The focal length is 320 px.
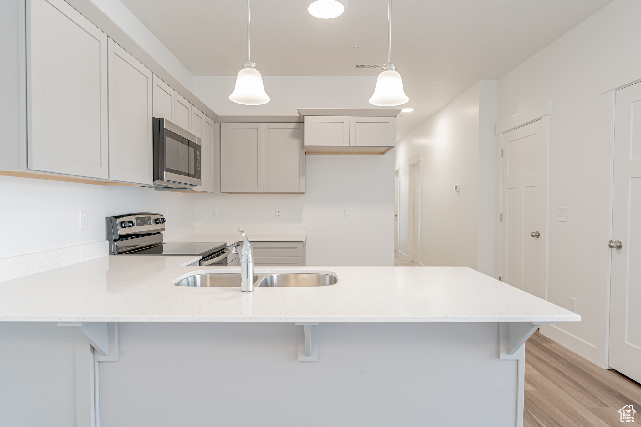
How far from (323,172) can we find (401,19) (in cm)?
172

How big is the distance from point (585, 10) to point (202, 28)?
3097 mm

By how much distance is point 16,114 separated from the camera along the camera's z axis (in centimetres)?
126

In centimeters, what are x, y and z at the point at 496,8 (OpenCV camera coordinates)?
(135, -157, 244)

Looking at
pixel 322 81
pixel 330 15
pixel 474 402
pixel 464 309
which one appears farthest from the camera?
pixel 322 81

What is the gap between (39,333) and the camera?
4.09 feet

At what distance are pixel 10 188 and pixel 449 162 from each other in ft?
15.8

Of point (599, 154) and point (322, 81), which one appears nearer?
point (599, 154)

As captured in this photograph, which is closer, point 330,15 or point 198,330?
point 198,330

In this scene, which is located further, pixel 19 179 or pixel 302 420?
pixel 19 179

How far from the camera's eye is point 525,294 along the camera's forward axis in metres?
1.29

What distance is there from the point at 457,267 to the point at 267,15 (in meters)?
2.33

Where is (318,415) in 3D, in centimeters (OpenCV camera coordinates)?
(-1, 82, 129)

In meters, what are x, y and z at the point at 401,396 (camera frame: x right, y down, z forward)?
(0.33, 0.74, 1.29)

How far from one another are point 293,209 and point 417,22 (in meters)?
2.22

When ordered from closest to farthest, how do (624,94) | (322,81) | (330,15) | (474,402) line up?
1. (474,402)
2. (330,15)
3. (624,94)
4. (322,81)

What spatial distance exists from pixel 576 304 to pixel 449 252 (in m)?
2.17

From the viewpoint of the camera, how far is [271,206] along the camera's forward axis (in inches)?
149

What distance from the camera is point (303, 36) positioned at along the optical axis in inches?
112

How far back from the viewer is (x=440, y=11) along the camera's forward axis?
2.47 m

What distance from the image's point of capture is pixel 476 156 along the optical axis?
3971 mm

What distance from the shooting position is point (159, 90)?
2.31m

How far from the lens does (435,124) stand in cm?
541
